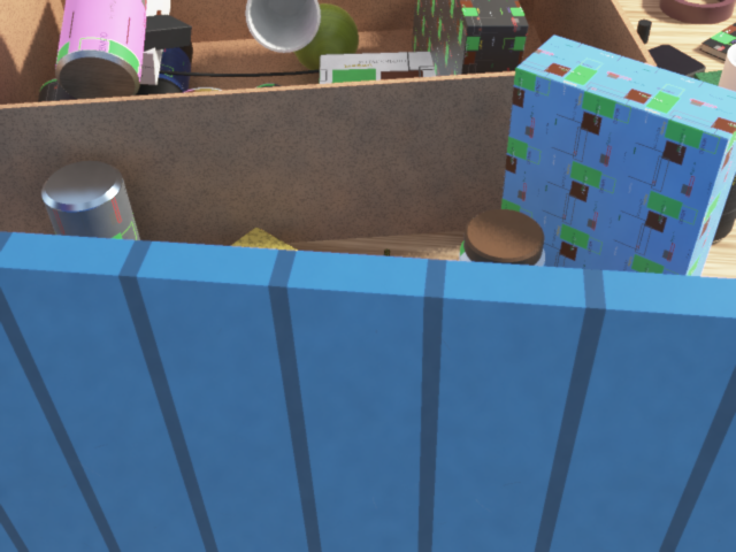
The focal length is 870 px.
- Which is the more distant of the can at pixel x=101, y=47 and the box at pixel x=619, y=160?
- The can
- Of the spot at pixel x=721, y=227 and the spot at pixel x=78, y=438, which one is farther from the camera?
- The spot at pixel x=721, y=227
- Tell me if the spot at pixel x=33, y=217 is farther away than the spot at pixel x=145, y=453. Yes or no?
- Yes
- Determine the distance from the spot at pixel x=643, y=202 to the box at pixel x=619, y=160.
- 37 mm
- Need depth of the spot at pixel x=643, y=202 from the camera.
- 643 mm
